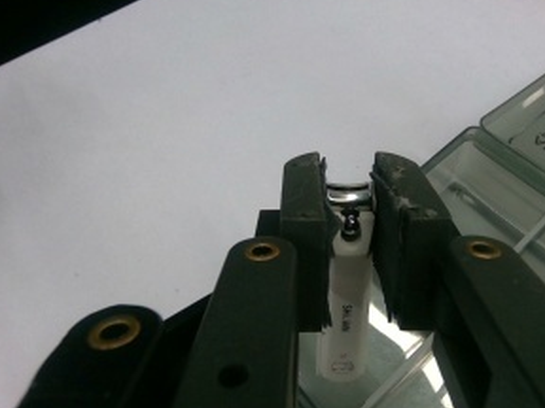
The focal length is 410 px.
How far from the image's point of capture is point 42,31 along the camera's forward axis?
13.20 inches

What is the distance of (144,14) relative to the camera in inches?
12.79

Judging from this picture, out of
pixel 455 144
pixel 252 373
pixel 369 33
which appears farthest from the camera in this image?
pixel 369 33

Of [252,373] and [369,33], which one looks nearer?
[252,373]

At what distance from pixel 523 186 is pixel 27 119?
0.29m

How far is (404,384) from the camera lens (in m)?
0.16

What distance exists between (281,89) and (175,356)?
218mm

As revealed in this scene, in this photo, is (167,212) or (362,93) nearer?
(167,212)

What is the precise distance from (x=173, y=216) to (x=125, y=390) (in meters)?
0.17

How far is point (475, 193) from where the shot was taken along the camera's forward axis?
0.636 ft

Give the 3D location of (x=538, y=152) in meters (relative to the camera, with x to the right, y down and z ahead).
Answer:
(0.140, -0.027, 0.202)

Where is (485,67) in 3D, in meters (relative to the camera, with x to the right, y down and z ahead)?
(0.132, -0.085, 0.240)

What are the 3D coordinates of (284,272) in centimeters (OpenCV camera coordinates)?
(0.2, 1.1, 6.6)

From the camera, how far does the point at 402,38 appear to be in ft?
0.87

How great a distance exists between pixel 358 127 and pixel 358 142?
0.43 inches

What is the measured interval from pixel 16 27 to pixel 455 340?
38.3 cm

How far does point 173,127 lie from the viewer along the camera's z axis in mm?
257

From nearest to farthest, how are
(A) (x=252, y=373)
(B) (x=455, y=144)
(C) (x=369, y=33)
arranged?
(A) (x=252, y=373), (B) (x=455, y=144), (C) (x=369, y=33)

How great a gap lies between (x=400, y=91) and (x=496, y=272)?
0.20 meters

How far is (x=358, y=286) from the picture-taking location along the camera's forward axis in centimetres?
9.6

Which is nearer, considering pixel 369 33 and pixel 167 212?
pixel 167 212

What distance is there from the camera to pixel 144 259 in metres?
0.21

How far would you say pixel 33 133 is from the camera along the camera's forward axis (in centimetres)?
27.1
